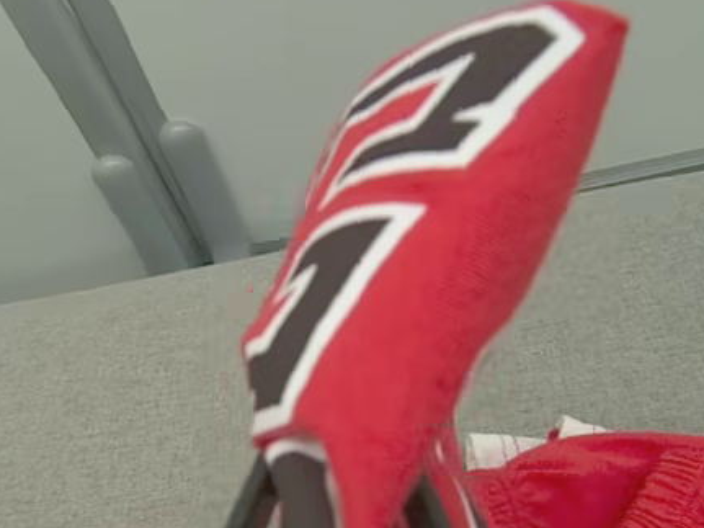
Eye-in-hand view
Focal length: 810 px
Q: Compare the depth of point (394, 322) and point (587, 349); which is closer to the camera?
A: point (394, 322)
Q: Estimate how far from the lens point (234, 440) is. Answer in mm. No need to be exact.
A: Roughly 326 mm from the viewpoint.
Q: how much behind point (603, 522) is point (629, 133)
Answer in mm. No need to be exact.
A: Estimated 486 mm.
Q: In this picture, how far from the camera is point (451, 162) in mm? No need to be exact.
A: Maybe 93 mm.
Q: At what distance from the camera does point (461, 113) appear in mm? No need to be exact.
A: The camera is 97 mm from point (461, 113).
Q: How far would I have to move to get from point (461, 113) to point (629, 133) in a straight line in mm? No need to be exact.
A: Looks like 680 mm.
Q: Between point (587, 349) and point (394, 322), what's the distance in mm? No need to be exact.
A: Roughly 262 mm.
